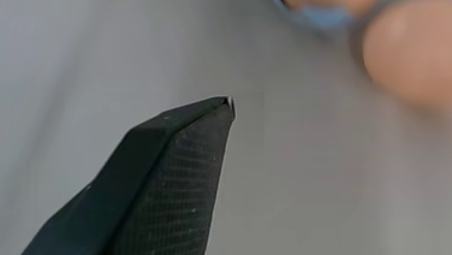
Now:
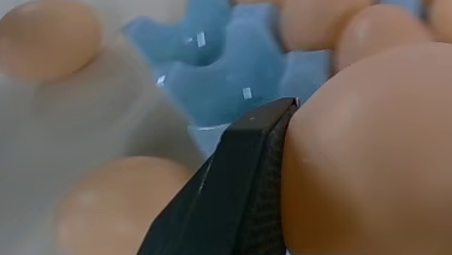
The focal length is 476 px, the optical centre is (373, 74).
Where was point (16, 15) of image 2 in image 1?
out of view
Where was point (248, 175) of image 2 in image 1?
on the gripper
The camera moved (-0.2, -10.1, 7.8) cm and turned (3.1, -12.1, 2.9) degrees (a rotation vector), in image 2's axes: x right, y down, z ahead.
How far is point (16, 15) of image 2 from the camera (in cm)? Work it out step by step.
Same point in image 1: out of view, so can't triangulate
Estimated depth ≈ 23.3 cm
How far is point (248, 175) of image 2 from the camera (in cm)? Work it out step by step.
Same point in image 1: it moves with the camera, so can't triangulate
Estimated depth ≈ 6.8 cm
